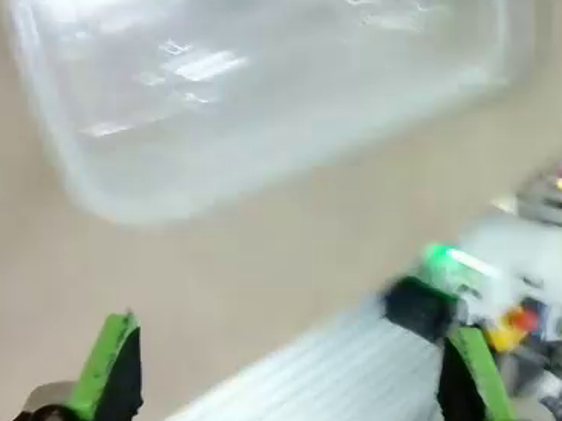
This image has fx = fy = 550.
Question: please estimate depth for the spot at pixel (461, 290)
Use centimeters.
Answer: 86.0 cm

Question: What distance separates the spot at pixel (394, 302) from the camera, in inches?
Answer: 32.5 in

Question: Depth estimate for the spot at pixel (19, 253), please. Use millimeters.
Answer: 389 mm

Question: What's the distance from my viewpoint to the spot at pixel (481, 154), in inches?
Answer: 25.8 in

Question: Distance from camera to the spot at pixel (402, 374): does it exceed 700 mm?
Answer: yes

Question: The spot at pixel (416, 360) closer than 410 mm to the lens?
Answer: no

